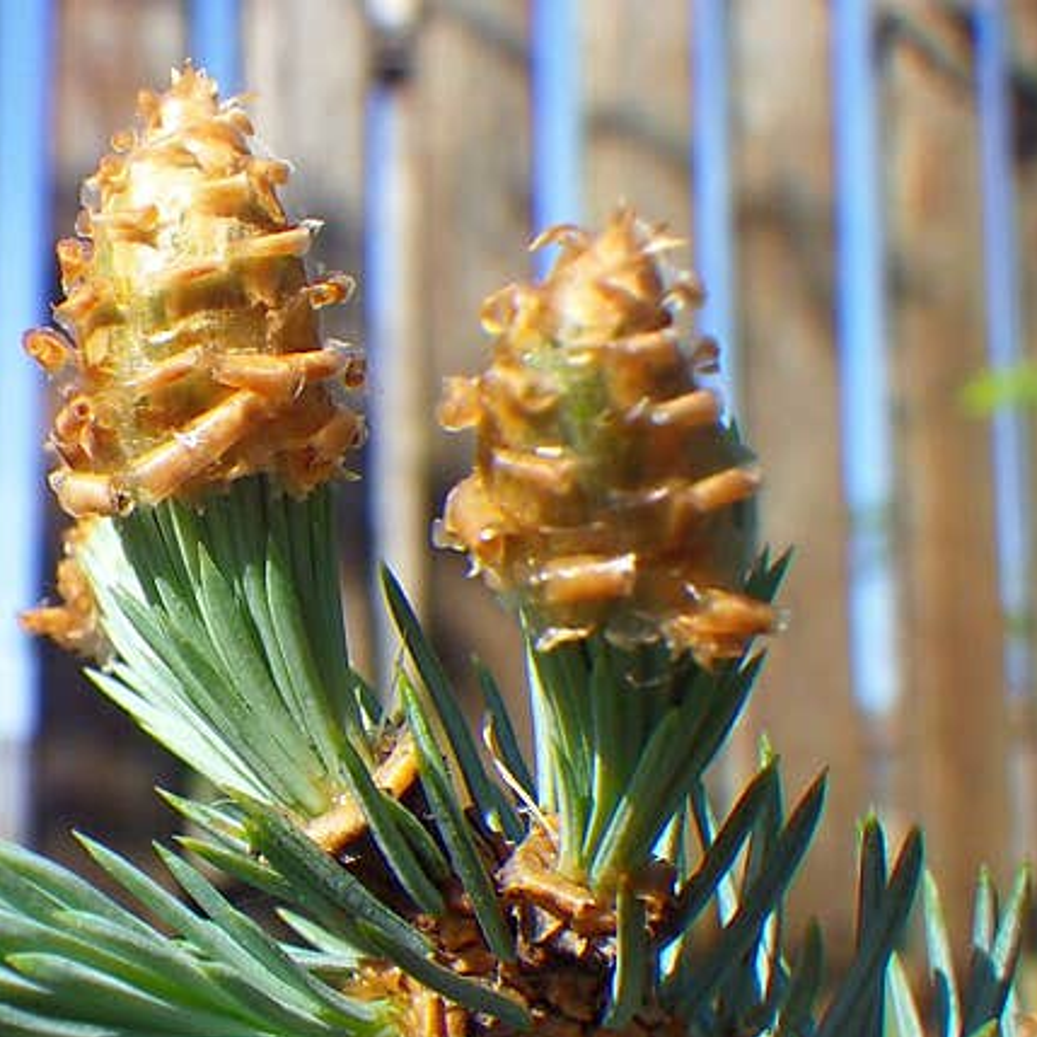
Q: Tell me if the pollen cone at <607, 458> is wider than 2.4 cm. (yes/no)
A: no
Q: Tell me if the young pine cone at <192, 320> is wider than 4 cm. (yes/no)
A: no
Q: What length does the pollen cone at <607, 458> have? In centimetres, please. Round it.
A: 2
